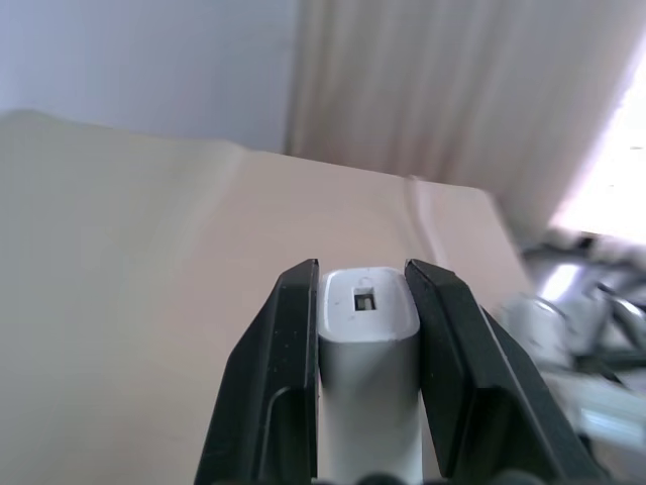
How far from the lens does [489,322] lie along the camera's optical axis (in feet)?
0.23

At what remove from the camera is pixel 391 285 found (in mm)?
91

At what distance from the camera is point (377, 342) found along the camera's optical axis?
7.5 cm

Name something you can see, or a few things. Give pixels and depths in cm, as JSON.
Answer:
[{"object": "charger", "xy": [367, 383], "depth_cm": 7.9}]

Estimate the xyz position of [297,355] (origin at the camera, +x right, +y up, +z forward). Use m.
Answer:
(-0.004, -0.018, 0.064)

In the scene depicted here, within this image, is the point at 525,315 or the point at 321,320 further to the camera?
the point at 525,315

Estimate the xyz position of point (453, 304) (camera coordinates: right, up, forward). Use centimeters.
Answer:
(2.4, -1.1, 7.3)

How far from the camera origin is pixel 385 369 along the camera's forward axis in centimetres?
7.7

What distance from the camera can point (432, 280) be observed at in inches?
3.18

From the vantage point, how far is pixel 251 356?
0.07 m

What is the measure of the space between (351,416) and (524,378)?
0.04 m

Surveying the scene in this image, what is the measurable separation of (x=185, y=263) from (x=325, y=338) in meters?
0.37

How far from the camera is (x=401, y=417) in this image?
0.08 metres

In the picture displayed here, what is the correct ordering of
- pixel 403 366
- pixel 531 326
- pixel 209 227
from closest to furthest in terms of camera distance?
pixel 403 366 → pixel 531 326 → pixel 209 227

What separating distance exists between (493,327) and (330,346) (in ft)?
0.10

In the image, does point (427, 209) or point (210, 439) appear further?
point (427, 209)

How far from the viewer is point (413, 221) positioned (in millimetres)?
579

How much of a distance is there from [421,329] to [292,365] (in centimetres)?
3.1
